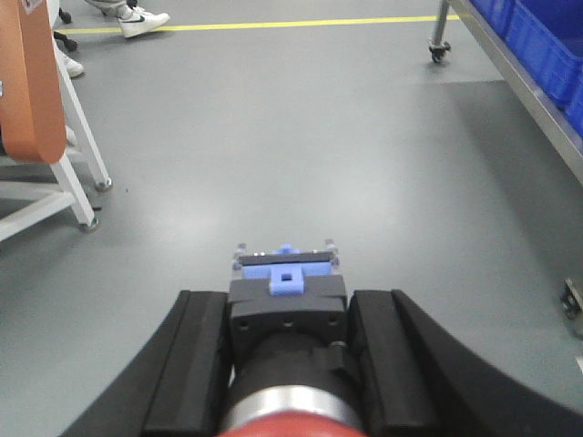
viewer distance to the surface at (555,267):
1.43 m.
the surface at (18,366) vs the surface at (455,402) closest:
The surface at (455,402).
the surface at (160,389) distance from the surface at (18,366):
1.42 m.
the surface at (160,389) camera range:
0.08 m.
less depth (the surface at (534,294) vs the surface at (299,167)):
The surface at (534,294).
the surface at (345,157) distance from viewpoint:
1.81 m.
